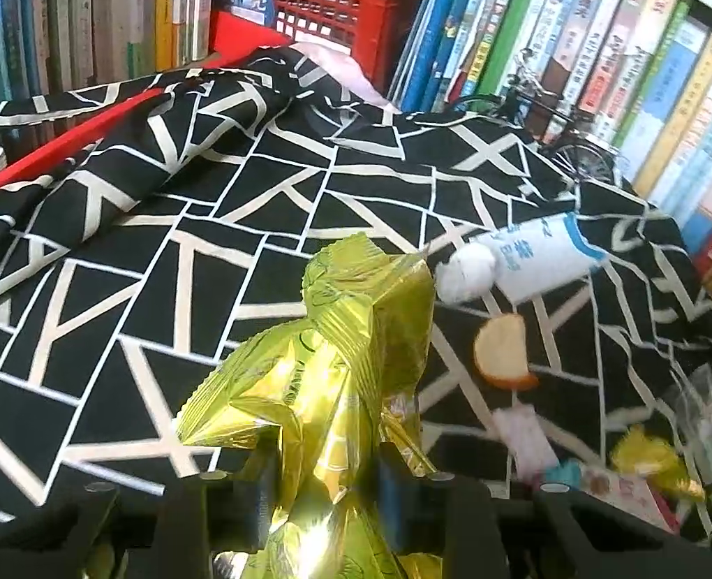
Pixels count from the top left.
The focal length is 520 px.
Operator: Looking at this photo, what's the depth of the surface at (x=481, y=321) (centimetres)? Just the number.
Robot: 35.3
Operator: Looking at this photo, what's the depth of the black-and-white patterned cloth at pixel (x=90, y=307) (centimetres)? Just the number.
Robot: 31.1
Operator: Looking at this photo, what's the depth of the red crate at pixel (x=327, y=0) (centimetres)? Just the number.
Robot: 46.3
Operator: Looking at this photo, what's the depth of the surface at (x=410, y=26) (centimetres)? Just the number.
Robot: 46.6
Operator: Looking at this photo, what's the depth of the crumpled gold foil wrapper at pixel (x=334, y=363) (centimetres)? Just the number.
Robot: 15.3
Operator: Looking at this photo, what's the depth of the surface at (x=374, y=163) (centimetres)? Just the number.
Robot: 44.0
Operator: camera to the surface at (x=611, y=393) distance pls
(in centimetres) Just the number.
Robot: 33.4
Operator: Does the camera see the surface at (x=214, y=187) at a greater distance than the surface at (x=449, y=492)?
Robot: yes
